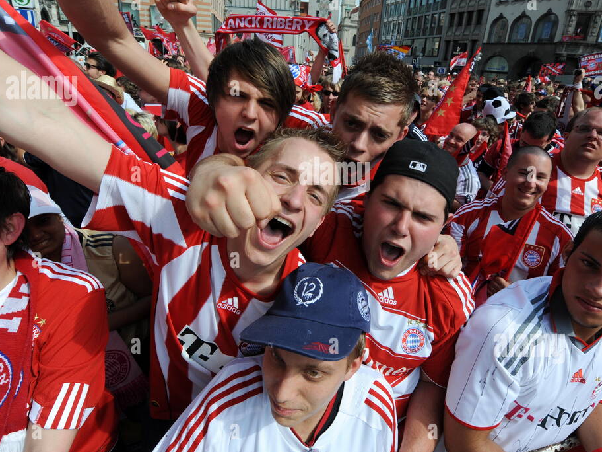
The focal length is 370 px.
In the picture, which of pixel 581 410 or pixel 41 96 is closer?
pixel 41 96

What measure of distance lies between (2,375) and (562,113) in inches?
425

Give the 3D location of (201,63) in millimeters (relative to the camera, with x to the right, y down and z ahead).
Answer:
(-805, -1346, 3106)

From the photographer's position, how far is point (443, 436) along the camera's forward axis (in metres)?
1.94

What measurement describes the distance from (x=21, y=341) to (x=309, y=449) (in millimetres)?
1254

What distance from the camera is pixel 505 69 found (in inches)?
1396

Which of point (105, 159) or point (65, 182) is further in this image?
point (65, 182)

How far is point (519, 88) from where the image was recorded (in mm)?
17036

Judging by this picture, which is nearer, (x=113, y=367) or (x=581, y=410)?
(x=581, y=410)

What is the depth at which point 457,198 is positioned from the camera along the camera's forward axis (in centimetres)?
493

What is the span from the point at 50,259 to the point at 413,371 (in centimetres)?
207

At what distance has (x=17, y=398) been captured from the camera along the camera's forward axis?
1681 millimetres

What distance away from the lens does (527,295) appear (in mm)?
1831

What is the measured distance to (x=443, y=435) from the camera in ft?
6.33

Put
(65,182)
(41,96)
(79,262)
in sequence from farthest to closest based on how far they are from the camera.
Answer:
(65,182) > (79,262) > (41,96)

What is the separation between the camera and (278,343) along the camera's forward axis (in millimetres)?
1400

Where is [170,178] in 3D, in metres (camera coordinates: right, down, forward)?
(-0.55, -0.21, 1.66)

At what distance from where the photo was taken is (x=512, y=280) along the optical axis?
10.1ft

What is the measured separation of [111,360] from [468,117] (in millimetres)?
8953

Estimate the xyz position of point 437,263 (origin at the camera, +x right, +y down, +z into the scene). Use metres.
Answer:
(0.73, 0.20, 1.91)

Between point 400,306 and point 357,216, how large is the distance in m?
0.60

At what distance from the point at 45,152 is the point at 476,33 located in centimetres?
4816

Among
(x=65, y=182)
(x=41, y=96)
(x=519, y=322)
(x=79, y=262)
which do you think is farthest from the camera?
(x=65, y=182)
